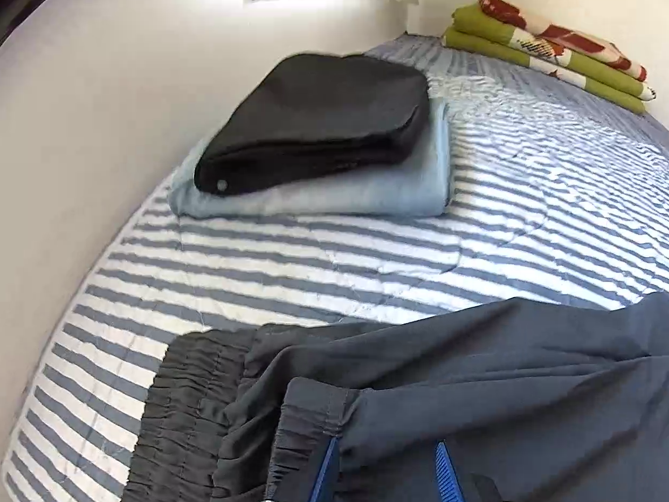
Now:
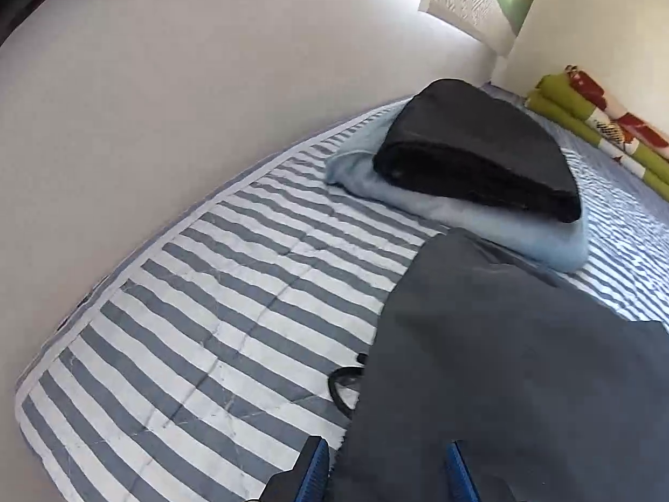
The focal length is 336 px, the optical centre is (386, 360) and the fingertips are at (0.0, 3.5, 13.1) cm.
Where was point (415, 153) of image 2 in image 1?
[224, 163]
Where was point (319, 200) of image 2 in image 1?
[169, 237]
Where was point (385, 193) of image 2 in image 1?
[218, 207]
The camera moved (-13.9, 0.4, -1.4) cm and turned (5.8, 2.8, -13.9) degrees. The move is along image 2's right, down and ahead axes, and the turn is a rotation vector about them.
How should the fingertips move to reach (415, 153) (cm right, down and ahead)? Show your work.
Match in image 1: (224, 163)
Lens distortion: too large to triangulate
Depth by eye ≈ 25.4 cm
Right of the camera ≈ 2.6 cm
Down from the camera ≈ -18.2 cm
Offset = (right, down, depth) - fingertips = (2.6, -18.2, 25.4) - (0.0, 3.5, 13.1) = (2.6, -21.7, 12.3) cm
Between the fingers? no
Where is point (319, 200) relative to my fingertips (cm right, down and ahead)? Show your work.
Match in image 1: (169, 237)
Lens distortion: too large to triangulate
Depth by eye ≈ 29.1 cm
Right of the camera ≈ -6.5 cm
Down from the camera ≈ -15.3 cm
Offset = (right, down, depth) - fingertips = (-6.5, -15.3, 29.1) - (0.0, 3.5, 13.1) = (-6.5, -18.8, 16.0) cm
Between the fingers? no
